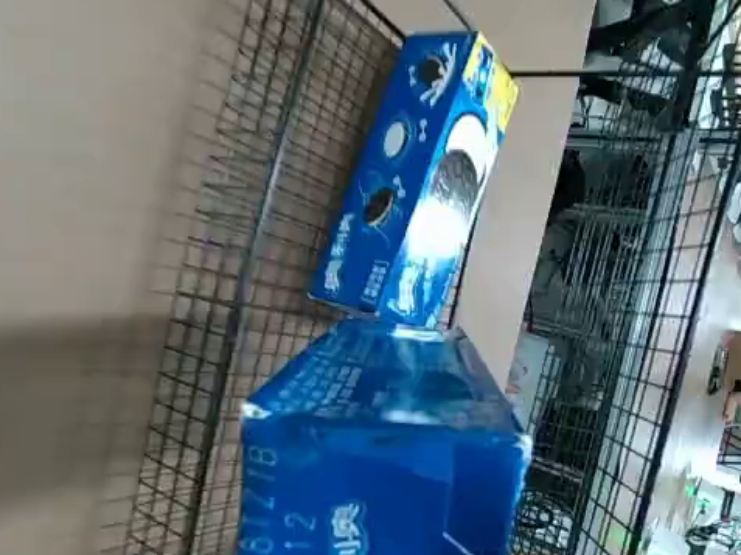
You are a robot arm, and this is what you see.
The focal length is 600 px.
the depth at the blue snack packet? Roughly is fine.
89 millimetres.
What is the length of the blue box at its widest or tallest, whichever is longer? Roughly is fine.
168 millimetres.
For a 180 millimetres opening, is the blue box narrow enough?
Yes.
